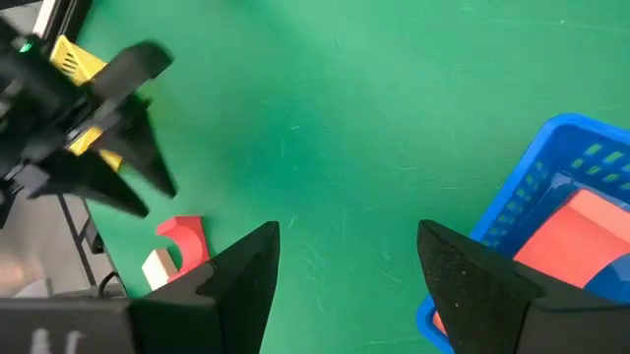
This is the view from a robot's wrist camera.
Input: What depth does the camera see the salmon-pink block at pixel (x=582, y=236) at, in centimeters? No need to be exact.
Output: 14 centimeters
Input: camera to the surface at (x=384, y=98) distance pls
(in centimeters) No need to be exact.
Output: 22 centimeters
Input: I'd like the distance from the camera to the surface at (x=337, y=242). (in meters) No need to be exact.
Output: 0.23 meters
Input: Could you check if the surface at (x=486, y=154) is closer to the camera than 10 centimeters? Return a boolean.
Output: false
